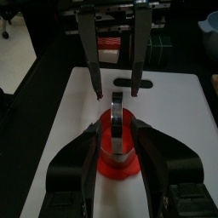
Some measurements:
Which is closer to the camera if you compare the spot at (11, 142) and the spot at (126, 69)? Reply in plain English.
=> Comparing the spot at (11, 142) with the spot at (126, 69), the nearer to the camera is the spot at (11, 142).
Distance between the spot at (181, 65) and the spot at (126, 69) please
Reply in plain English.
=> The 3D distance between the spot at (181, 65) and the spot at (126, 69) comes to 13.5cm.
The spot at (79, 163): more than 5.1cm from the lens or not? Return a boolean.
=> True
dist the spot at (83, 109) to the spot at (183, 175)? Reply in plain English.
=> The estimated distance from the spot at (183, 175) to the spot at (83, 109) is 20.6cm.
What's the z-distance of the spot at (83, 109) from the camera? Reply in plain English.
=> The spot at (83, 109) has a depth from the camera of 25.4cm.
Which of the spot at (181, 65) and the spot at (183, 175) is the camera farther from? Reply in plain English.
=> For the spot at (181, 65) versus the spot at (183, 175), the deeper object is the spot at (181, 65).
What is the depth value of the spot at (25, 103)? Reply in plain English.
=> From the lens, the spot at (25, 103) is about 26.8cm away.
Estimate the real-world distance between the spot at (25, 103) and the spot at (79, 163). Reply in plain English.
=> The segment joining the spot at (25, 103) and the spot at (79, 163) has a length of 24.8cm.
